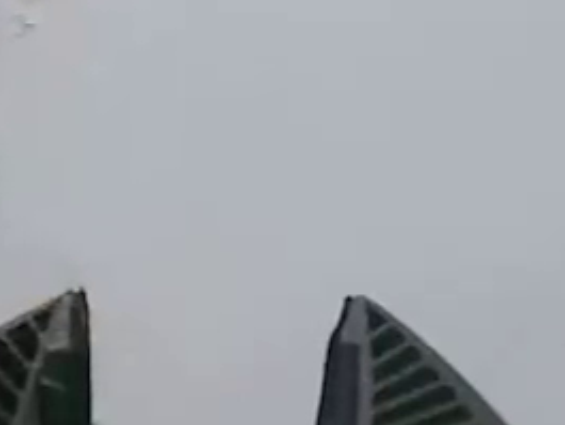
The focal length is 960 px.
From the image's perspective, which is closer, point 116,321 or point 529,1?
point 529,1

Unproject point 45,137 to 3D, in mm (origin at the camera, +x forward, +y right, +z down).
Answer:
(597, -150, -47)

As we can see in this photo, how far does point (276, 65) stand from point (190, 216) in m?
0.10

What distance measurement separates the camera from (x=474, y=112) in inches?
18.45

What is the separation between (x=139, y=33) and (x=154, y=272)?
142 mm

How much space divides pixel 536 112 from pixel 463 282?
0.283 feet

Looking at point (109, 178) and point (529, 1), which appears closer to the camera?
point (529, 1)

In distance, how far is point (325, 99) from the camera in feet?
1.66

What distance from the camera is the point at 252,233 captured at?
523mm

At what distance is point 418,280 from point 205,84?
0.533 ft

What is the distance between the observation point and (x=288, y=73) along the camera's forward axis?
51.6 centimetres

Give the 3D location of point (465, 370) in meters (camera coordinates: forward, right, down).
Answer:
(0.469, 0.084, 0.072)

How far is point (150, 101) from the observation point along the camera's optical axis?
55.9 cm

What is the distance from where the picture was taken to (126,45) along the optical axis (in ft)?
1.87

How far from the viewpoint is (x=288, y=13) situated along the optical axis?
1.697 ft

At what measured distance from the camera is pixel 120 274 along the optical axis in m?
0.56

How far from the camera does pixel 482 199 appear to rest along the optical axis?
1.530 feet

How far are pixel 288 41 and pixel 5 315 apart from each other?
0.840 ft

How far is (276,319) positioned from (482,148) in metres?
0.14

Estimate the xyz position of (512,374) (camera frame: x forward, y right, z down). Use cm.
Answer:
(45.9, 10.3, 7.2)
